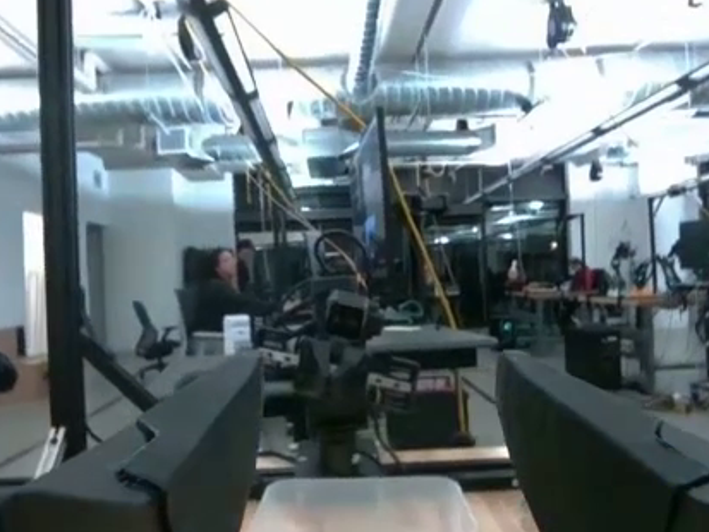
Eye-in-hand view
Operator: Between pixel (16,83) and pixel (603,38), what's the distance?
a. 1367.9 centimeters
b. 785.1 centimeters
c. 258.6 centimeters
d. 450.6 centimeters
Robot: d
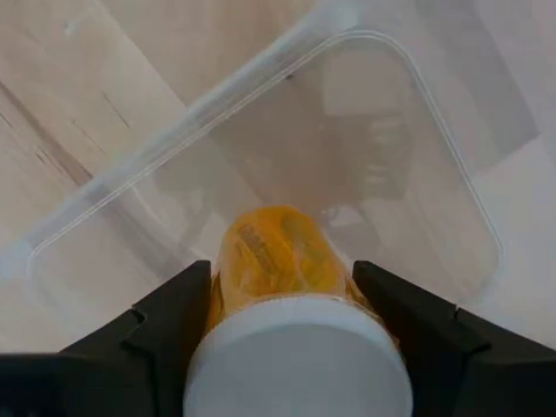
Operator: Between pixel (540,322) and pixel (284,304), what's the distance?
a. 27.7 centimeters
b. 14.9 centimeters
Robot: b
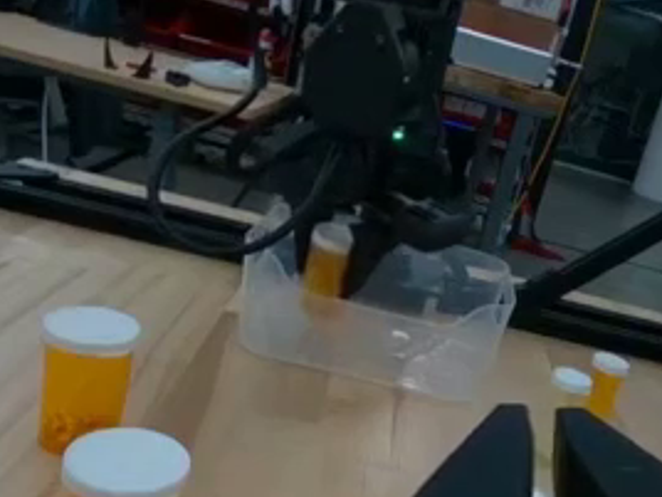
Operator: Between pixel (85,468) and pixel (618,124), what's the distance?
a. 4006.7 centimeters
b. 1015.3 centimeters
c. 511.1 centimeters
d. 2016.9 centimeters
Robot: c
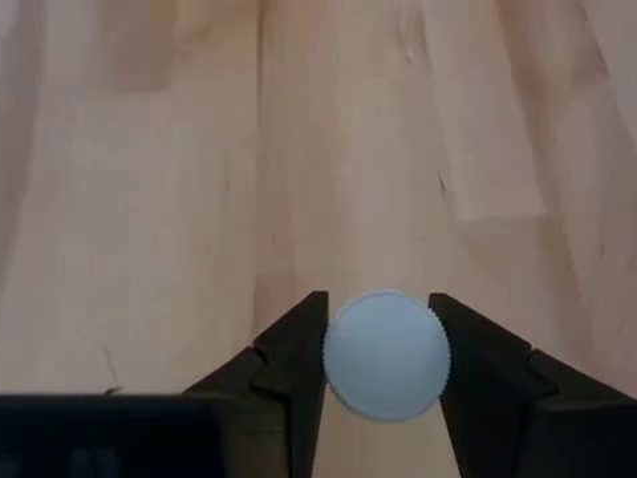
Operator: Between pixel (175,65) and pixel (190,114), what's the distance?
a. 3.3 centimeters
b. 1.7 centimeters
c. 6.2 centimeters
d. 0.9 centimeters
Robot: a
